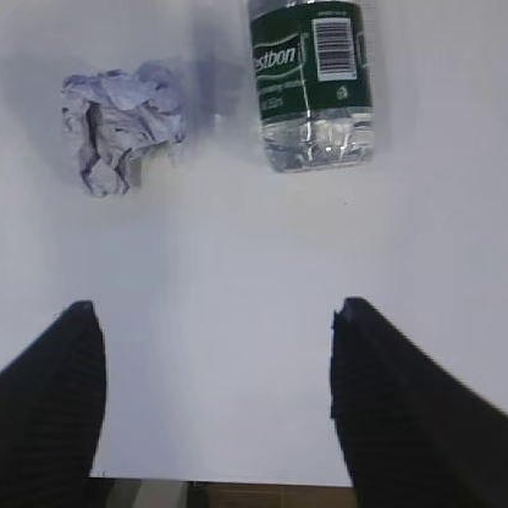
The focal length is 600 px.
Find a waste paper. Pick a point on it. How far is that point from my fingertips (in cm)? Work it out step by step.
Where the fingertips would meet: pixel (216, 317), depth ~ 12.1 cm
Waste paper: pixel (121, 130), depth ~ 30.4 cm
Ahead = object depth - fingertip depth = 30.4 - 12.1 = 18.3 cm
Right of the fingertips ~ -5.0 cm
Down from the fingertips ~ -5.7 cm
Total distance = sqrt(ahead**2 + right**2 + down**2) = sqrt(18.3**2 + (-5.0)**2 + (-5.7)**2) = 19.8 cm
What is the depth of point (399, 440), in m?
0.082
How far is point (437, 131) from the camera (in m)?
0.356
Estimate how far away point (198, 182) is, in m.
0.356
